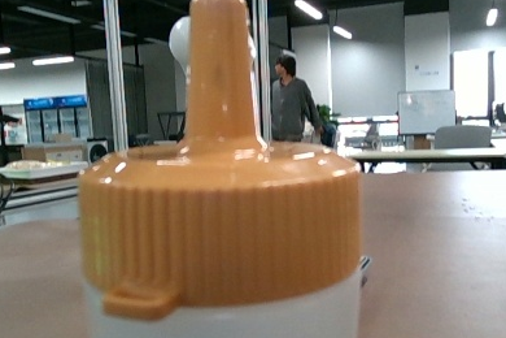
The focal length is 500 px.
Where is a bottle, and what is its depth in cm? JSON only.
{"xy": [222, 238], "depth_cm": 7.2}
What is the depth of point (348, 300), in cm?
8.7
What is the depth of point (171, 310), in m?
0.074
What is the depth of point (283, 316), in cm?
7.6
